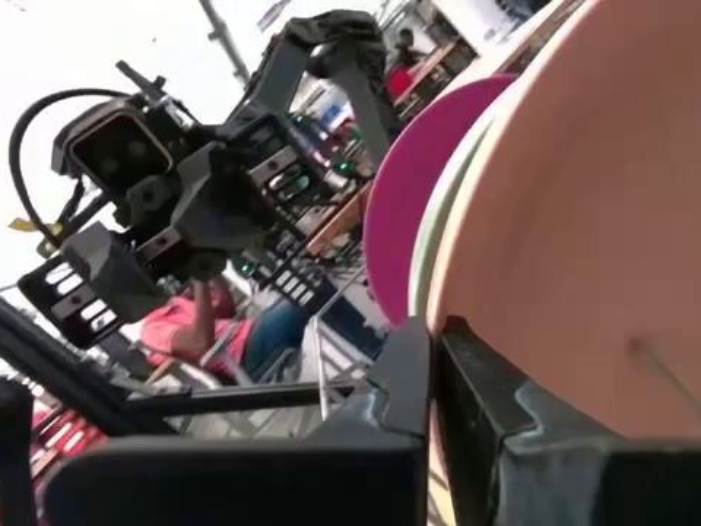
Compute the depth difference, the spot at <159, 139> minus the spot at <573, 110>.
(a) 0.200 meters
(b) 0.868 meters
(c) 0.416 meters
(a)
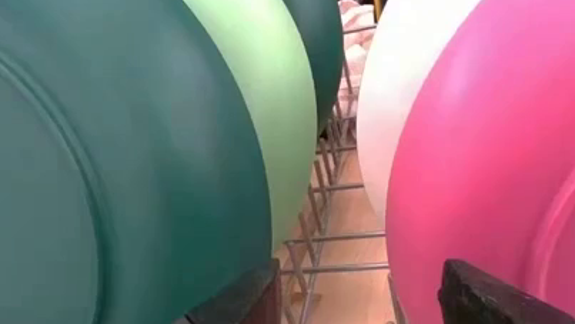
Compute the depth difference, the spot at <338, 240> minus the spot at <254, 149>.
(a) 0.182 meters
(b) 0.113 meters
(a)
